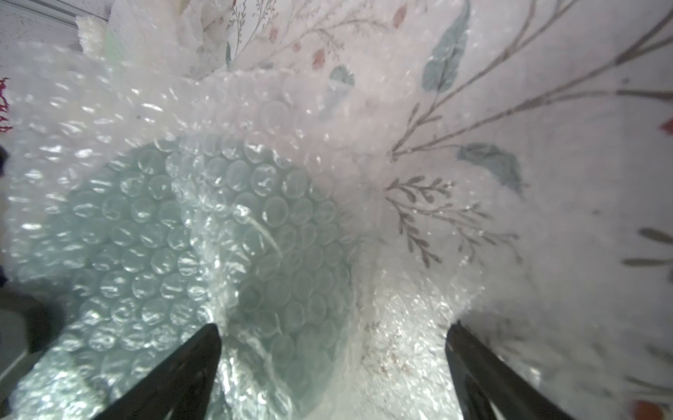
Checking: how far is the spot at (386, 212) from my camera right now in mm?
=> 117 mm.
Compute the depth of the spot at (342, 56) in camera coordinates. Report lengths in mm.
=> 131 mm.
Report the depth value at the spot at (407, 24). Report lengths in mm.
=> 106 mm.
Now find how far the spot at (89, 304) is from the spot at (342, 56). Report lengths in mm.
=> 156 mm.
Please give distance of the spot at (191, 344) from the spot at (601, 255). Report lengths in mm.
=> 133 mm.
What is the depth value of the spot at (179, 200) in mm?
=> 100 mm.
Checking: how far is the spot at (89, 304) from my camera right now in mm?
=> 90 mm.
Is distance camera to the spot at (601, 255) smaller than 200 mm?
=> Yes.
